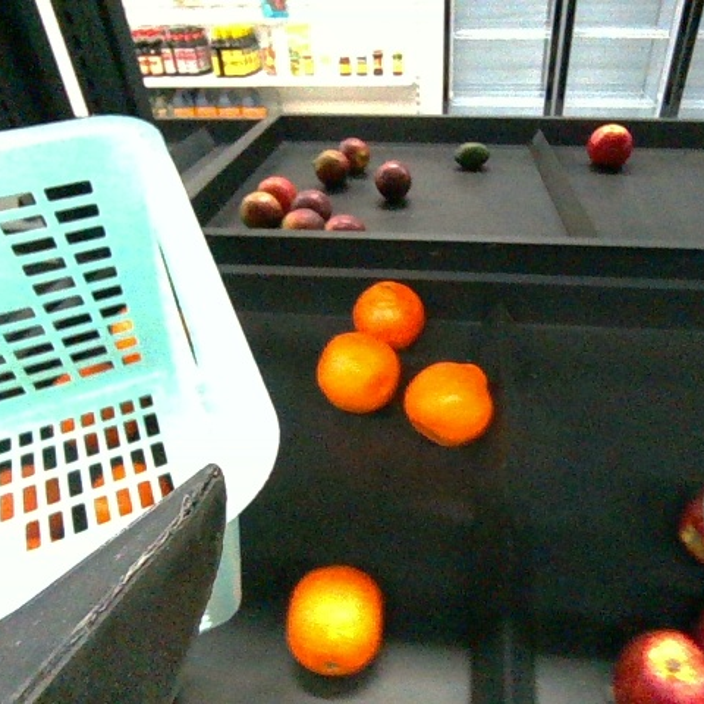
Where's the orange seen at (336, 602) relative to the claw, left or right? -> Should be left.
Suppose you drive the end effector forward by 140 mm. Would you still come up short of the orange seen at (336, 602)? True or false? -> true
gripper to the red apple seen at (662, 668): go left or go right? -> Right, I think.
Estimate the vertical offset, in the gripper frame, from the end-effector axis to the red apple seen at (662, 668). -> The TCP, moving up or down in the end effector's frame to center on the red apple seen at (662, 668), needs to go 31.9 cm down.
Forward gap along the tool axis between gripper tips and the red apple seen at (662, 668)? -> The red apple seen at (662, 668) is 16.6 cm ahead.
